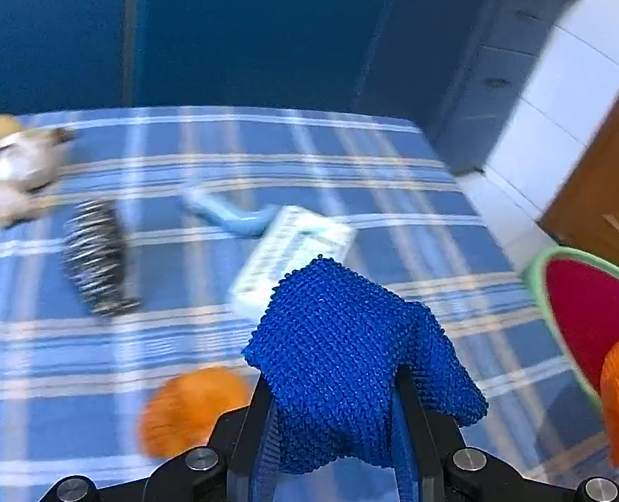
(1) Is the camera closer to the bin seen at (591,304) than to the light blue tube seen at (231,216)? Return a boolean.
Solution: False
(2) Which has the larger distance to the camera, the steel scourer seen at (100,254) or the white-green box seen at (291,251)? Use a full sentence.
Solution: Seen from the camera, of the steel scourer seen at (100,254) and the white-green box seen at (291,251) the further one is the white-green box.
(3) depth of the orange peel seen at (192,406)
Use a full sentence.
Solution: In this image, the depth of the orange peel seen at (192,406) is roughly 7.4 inches.
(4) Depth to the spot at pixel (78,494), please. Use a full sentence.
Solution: From the lens, the spot at pixel (78,494) is about 2.5 inches away.
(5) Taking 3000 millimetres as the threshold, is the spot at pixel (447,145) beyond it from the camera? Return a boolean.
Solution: False
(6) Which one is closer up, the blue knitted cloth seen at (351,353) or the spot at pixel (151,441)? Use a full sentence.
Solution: Of the blue knitted cloth seen at (351,353) and the spot at pixel (151,441), nearest the camera position is the blue knitted cloth seen at (351,353).
